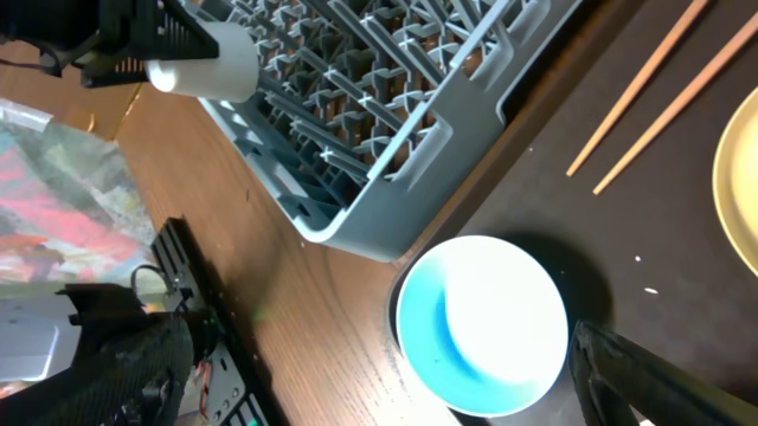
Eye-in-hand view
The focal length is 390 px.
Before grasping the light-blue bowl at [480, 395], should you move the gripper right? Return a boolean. True
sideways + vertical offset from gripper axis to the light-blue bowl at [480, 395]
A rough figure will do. It's 7 cm right and 16 cm down in the gripper's frame.
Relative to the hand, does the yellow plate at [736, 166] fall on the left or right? Right!
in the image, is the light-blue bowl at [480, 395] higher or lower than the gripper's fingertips The light-blue bowl at [480, 395] is lower in the image.
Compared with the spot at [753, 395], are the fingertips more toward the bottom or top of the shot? The fingertips are nearer the top of the shot than the spot at [753, 395].
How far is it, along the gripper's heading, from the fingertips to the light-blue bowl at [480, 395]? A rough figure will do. 12 cm or so.
